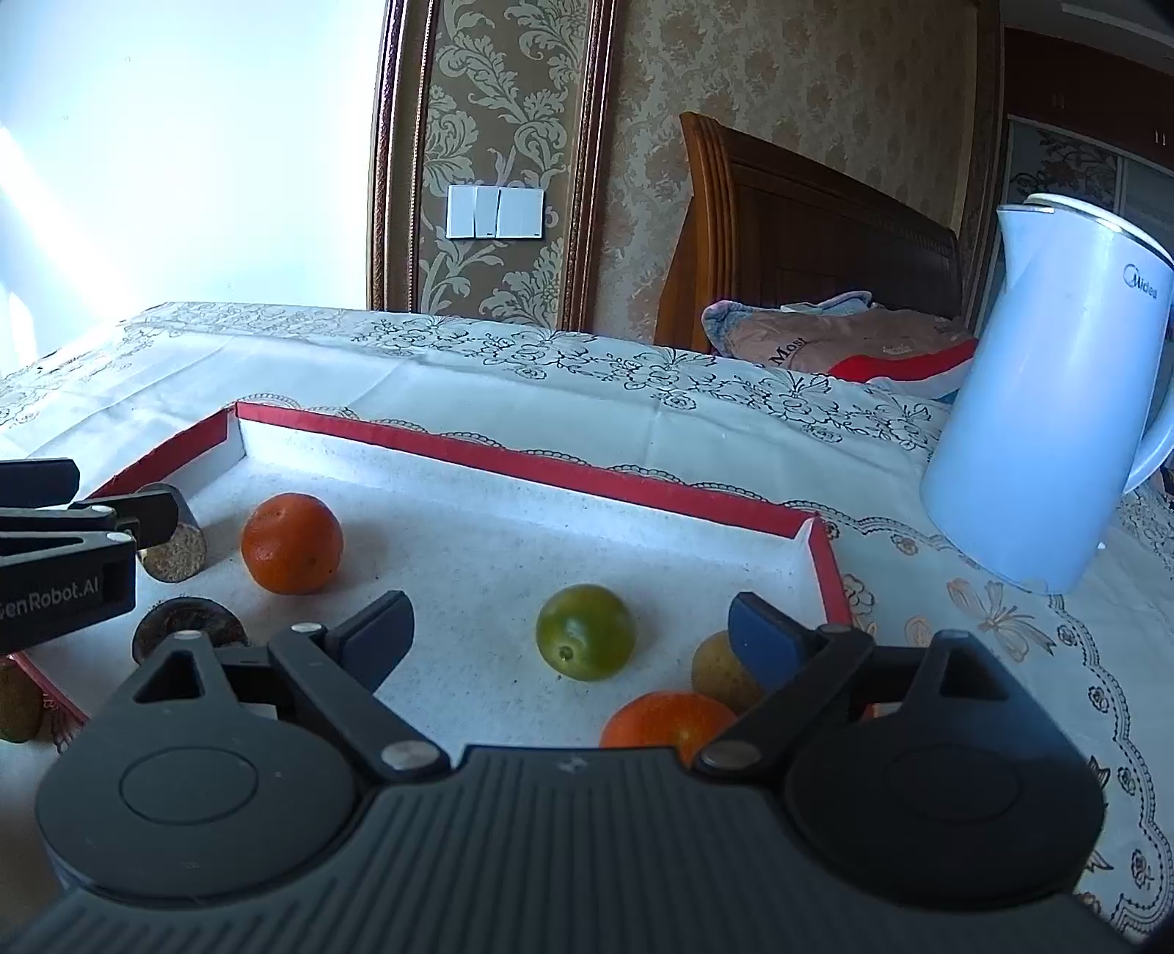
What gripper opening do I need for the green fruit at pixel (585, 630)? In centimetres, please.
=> Approximately 3.3 cm
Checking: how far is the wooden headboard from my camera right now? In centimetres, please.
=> Approximately 112.0 cm
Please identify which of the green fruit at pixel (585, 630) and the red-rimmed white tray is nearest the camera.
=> The green fruit
